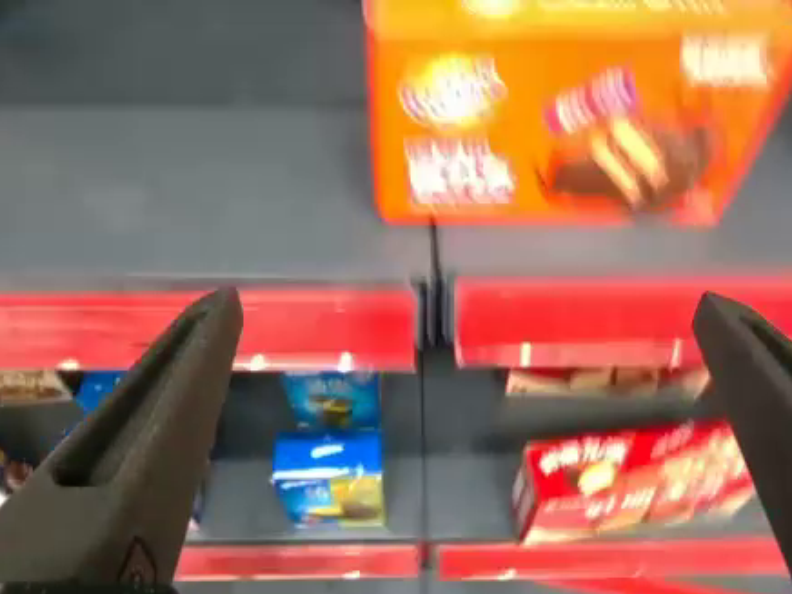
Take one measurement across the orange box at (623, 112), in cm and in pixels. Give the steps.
Actual size: about 19.0 cm
Edges: (371, 112), (776, 112)
Apparent size = 776 - 371 = 405 px
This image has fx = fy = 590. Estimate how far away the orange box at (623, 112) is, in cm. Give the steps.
Distance from the camera = focal length * actual size / apparent size = 590 * 19.0 / 405 = 27.7 cm
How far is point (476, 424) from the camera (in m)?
0.699
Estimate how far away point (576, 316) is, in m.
0.309
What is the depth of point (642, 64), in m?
0.262
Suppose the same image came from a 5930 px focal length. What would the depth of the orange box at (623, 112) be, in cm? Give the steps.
Distance from the camera = focal length * actual size / apparent size = 5930 * 19.0 / 405 = 278.2 cm
